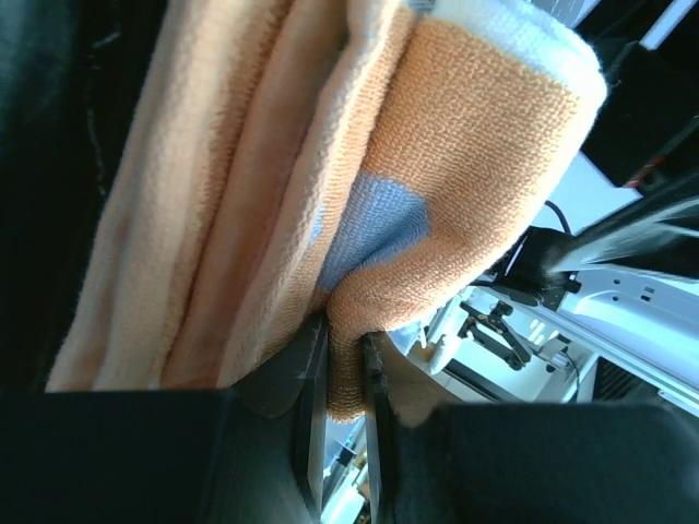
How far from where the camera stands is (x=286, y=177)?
0.321 feet

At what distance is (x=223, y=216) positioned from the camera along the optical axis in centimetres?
9.6

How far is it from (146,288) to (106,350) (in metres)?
0.02

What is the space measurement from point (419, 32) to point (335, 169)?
34 millimetres

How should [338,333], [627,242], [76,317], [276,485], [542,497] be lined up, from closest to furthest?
[542,497] < [276,485] < [76,317] < [338,333] < [627,242]

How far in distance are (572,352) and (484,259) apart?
1169 millimetres

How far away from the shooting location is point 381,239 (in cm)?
11.7

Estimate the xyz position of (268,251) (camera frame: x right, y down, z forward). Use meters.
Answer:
(-0.020, -0.003, 0.101)

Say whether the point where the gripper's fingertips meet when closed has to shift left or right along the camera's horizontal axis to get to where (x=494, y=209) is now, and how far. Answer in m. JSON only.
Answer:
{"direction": "right", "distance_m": 0.037}

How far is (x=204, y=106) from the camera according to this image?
0.08 m

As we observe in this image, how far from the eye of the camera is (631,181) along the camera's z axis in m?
0.20

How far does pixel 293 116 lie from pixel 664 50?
0.19 m

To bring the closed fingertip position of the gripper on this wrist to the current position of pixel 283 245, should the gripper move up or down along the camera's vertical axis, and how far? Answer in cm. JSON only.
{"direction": "up", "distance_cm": 2.4}

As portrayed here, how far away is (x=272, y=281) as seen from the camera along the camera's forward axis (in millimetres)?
102

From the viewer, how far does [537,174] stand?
0.323ft

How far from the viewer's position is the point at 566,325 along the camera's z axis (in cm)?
79.6

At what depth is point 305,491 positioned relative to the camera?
0.09 m

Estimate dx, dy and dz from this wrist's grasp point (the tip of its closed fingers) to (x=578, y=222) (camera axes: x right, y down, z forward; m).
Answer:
(0.411, -0.098, 0.612)

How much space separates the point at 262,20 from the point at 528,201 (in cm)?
7.1

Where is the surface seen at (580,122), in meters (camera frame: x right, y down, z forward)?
(0.050, -0.031, 0.093)

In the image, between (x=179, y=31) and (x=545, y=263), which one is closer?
(x=179, y=31)

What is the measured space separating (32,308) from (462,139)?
0.09 meters

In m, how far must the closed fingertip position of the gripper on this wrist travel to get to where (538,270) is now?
0.40

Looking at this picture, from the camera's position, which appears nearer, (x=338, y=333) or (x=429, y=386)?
(x=429, y=386)

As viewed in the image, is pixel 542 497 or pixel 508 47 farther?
pixel 508 47

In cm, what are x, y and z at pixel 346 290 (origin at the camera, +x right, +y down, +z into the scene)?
(-0.1, 0.7, 12.2)

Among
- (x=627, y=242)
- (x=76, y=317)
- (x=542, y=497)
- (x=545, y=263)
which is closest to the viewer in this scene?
(x=542, y=497)
